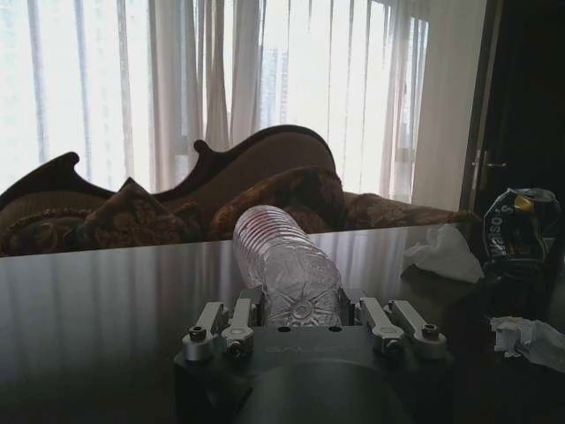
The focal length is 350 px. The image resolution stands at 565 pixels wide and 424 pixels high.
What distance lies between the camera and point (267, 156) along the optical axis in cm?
176.1

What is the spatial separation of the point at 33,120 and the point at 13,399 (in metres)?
2.096

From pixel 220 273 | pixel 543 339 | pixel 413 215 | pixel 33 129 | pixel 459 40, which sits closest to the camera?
pixel 543 339

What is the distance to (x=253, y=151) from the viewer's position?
1757 millimetres

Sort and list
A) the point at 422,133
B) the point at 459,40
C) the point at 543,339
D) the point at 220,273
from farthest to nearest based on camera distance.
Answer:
the point at 422,133 → the point at 459,40 → the point at 220,273 → the point at 543,339

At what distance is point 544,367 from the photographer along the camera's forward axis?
22.7 cm

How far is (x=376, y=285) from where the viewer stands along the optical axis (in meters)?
0.365

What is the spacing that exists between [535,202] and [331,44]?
2.452 meters

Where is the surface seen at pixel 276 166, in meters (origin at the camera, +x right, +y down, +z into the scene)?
(-0.034, -0.247, 1.757)

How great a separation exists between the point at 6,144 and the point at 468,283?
218.8 cm

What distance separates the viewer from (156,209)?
4.319ft

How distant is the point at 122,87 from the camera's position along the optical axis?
6.445ft

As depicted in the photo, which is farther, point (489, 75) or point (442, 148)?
point (442, 148)

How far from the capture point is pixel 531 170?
2.118 m

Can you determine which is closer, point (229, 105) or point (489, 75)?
point (489, 75)

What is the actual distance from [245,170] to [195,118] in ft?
2.324

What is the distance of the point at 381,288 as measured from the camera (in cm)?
35.8

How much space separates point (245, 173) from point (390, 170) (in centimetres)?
173.5

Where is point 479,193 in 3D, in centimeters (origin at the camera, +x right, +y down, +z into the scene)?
(116.6, -13.1, 204.0)

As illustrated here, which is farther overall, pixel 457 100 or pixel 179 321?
pixel 457 100

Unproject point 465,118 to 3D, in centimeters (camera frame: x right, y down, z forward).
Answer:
(110.8, -58.5, 208.6)

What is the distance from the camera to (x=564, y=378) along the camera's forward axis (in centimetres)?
21.8

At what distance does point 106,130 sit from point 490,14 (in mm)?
2263
